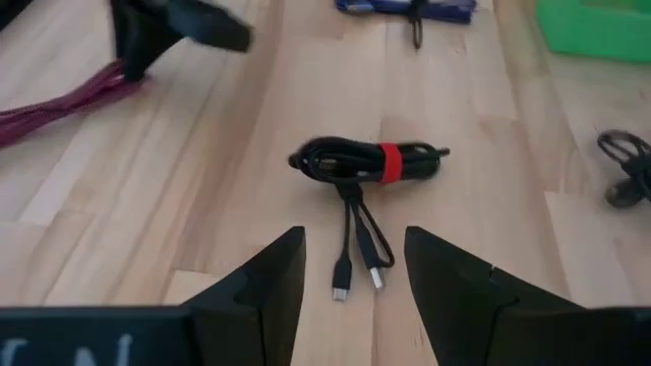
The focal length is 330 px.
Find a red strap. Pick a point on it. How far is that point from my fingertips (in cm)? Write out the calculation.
Where the fingertips would meet: at (358, 243), depth ≈ 11.0 cm
Red strap: at (392, 176), depth ≈ 24.2 cm
Forward = object depth - fingertip depth = 24.2 - 11.0 = 13.2 cm
Right of the fingertips ≈ 3.7 cm
Down from the fingertips ≈ -2.6 cm
Total distance = sqrt(forward^2 + right^2 + down^2) = sqrt(13.2^2 + 3.7^2 + (-2.6)^2) = 14.0 cm
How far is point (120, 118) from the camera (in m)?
0.28
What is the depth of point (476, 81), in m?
0.34
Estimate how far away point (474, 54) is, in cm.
36.6
